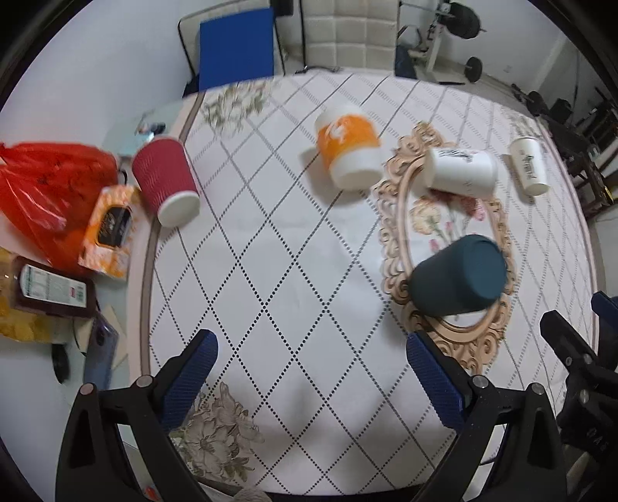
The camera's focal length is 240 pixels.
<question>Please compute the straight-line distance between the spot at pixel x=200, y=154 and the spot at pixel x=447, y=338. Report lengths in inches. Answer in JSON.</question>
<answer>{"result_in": 17.3}</answer>
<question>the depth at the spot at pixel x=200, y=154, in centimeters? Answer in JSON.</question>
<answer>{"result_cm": 32.6}</answer>
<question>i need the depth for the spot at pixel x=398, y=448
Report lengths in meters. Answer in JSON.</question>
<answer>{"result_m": 0.207}</answer>
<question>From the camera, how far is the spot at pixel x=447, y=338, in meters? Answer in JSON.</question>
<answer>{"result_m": 0.238}</answer>
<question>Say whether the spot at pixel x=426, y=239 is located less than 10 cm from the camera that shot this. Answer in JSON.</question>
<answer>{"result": false}</answer>
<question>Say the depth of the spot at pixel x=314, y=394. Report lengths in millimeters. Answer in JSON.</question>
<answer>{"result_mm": 234}</answer>
